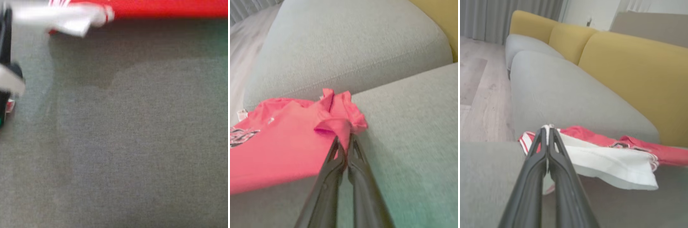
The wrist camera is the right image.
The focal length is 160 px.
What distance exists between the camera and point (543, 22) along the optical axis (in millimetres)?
2286

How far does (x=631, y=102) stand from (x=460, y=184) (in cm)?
89.1

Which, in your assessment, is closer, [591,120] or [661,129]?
[591,120]

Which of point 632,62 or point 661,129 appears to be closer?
point 661,129

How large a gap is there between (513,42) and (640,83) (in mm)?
1390

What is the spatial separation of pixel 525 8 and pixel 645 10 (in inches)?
86.21

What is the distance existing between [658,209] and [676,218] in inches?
1.10

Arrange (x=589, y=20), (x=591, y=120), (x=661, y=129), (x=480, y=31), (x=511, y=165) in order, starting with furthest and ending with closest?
(x=480, y=31) → (x=589, y=20) → (x=661, y=129) → (x=591, y=120) → (x=511, y=165)

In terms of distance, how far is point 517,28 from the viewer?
7.315ft

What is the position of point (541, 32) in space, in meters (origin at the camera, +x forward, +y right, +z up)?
(2.334, -0.496, 1.240)

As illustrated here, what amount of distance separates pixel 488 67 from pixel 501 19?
67.82 inches

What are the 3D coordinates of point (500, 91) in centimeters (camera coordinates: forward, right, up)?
(122.2, -61.7, 18.8)

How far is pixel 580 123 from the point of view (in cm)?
51.2

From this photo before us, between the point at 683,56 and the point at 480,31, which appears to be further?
the point at 480,31

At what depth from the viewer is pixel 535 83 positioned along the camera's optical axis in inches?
26.66

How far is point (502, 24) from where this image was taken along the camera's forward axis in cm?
278.0

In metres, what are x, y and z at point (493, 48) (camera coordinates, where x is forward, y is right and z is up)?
(2.495, -1.370, 1.145)

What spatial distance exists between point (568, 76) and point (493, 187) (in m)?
0.733

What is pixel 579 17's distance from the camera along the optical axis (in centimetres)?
233.9

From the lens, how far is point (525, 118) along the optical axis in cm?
55.4

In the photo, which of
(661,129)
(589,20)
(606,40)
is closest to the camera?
(661,129)

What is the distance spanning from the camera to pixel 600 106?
0.639 metres

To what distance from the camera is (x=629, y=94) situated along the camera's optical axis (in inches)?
37.26
